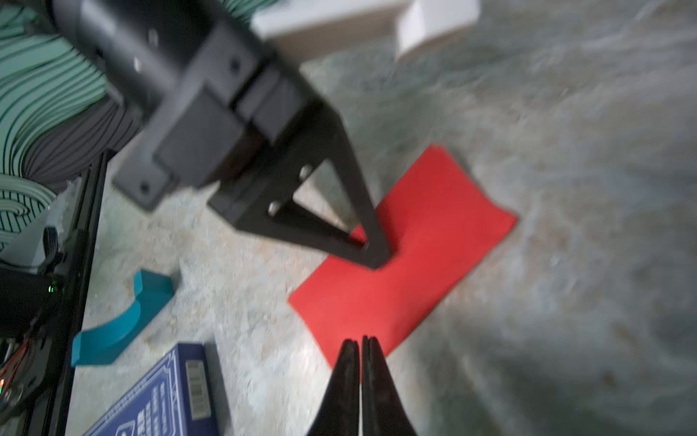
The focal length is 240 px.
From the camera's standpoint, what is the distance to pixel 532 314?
0.10 meters

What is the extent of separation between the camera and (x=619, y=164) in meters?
0.12

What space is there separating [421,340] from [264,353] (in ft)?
0.31

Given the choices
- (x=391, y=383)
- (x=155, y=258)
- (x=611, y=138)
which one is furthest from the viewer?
(x=155, y=258)

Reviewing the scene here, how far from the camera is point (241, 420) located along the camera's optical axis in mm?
137

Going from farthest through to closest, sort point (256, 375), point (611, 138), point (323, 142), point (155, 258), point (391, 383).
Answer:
point (155, 258), point (256, 375), point (611, 138), point (323, 142), point (391, 383)

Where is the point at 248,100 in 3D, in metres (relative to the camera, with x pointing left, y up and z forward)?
(0.032, 0.033, 0.075)

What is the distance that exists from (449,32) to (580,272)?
11.0 cm

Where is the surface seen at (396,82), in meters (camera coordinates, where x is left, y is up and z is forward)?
(-0.035, 0.103, 0.203)

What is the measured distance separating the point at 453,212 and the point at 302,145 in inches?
3.42

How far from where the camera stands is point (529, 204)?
12.3 cm

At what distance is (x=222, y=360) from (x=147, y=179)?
129mm

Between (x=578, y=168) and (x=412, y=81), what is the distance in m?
0.13

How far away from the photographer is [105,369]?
7.89 inches

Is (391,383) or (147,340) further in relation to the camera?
(147,340)

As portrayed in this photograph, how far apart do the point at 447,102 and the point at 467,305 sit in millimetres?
128

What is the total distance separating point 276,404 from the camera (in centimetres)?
13.3

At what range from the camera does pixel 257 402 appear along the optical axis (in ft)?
0.45

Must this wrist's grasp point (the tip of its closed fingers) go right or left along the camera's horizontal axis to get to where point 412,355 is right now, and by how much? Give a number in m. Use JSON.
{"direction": "right", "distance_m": 0.026}

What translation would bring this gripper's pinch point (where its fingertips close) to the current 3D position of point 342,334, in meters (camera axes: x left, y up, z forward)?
(0.007, -0.009, 0.037)

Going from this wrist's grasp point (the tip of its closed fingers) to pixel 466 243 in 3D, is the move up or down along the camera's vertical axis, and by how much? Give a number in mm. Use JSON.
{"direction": "up", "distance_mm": 37}

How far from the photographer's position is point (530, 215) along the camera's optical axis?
4.75 inches

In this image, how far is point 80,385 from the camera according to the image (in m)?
0.20

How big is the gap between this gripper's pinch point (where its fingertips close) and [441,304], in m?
0.05

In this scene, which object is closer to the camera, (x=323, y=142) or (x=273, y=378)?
(x=323, y=142)

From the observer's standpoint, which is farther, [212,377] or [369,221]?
[212,377]

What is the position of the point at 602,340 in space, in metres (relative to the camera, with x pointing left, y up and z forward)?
(-0.094, -0.044, 0.093)
